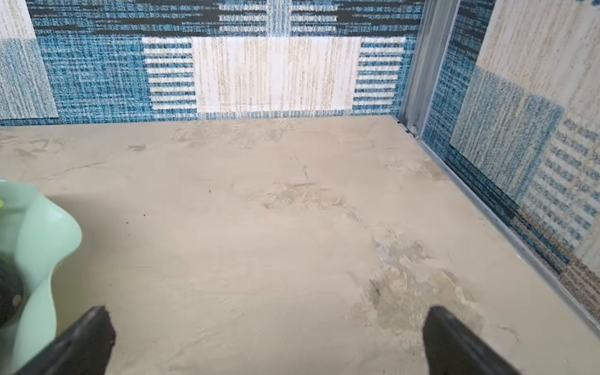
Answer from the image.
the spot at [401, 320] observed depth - 25.1 centimeters.
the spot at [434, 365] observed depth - 10.0 centimeters.
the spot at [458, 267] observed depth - 29.6 centimeters.
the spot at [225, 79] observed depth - 47.3 centimeters.
